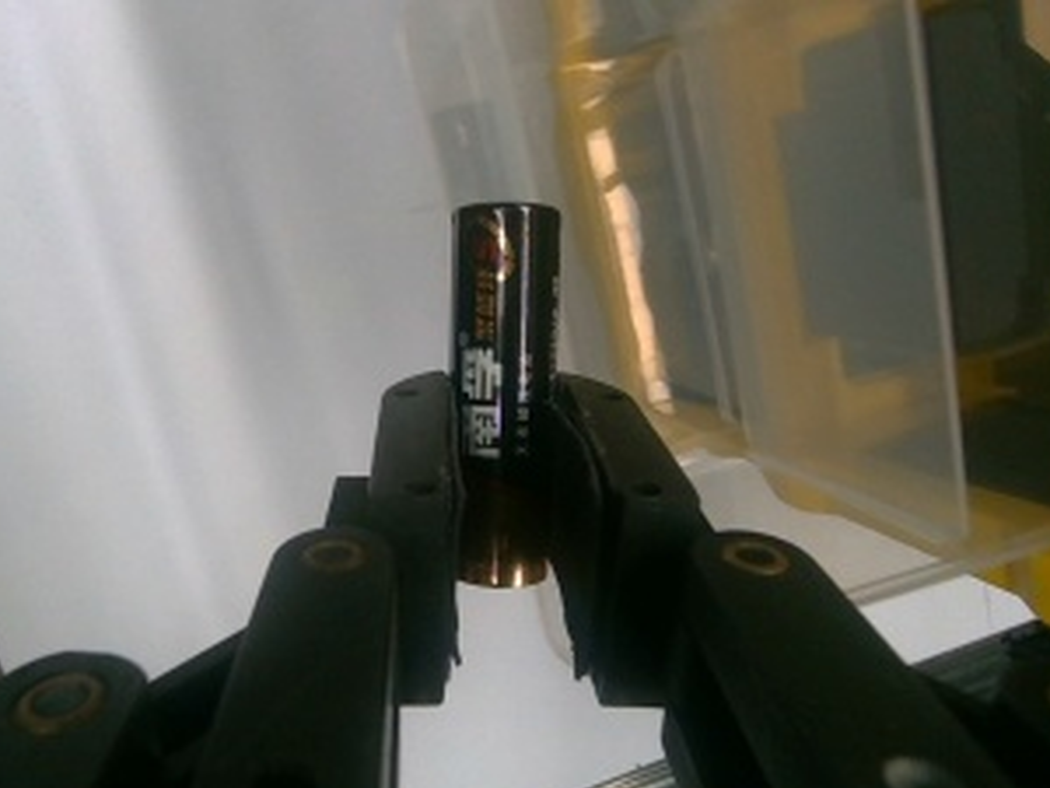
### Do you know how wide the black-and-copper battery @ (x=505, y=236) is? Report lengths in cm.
1.3 cm

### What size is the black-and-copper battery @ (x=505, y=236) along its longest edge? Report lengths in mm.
52 mm

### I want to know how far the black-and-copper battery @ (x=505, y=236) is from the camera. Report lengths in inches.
3.8 in

